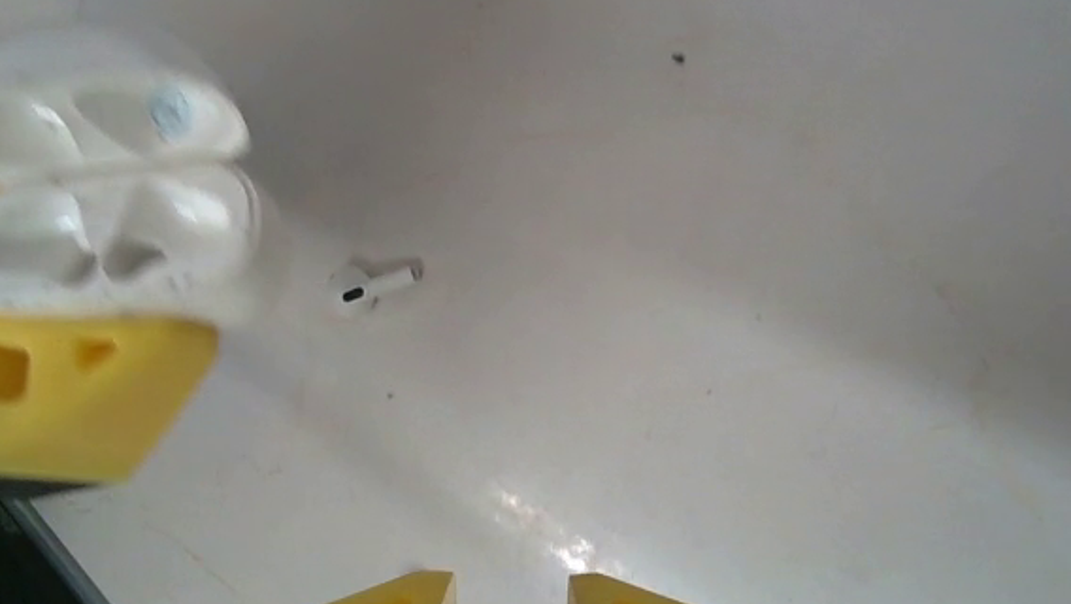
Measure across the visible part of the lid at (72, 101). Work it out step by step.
Physical span ≈ 2.1 cm
Edge pixels: (64, 31), (81, 174)
Span in pixels = √((81 - 64)² + (174 - 31)²) = 144 px
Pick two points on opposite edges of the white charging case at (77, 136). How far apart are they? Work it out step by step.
Physical span ≈ 3.9 cm
Edge pixels: (44, 35), (136, 312)
Span in pixels = √((136 - 44)² + (312 - 35)²) = 292 px
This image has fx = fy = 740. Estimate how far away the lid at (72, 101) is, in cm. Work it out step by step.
Distance = focal length × physical span / span in pixels = 740 × 2.1 / 144 = 10.8 cm
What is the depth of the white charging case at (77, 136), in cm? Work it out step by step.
Distance = focal length × physical span / span in pixels = 740 × 3.9 / 292 = 9.9 cm
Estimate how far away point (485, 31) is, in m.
0.220
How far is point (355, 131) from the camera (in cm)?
24.7
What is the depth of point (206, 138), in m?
0.107
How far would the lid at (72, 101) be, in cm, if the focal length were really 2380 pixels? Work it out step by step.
Distance = focal length × physical span / span in pixels = 2380 × 2.1 / 144 = 34.7 cm
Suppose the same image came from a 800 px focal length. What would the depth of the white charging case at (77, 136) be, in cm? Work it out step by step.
Distance = focal length × physical span / span in pixels = 800 × 3.9 / 292 = 10.7 cm
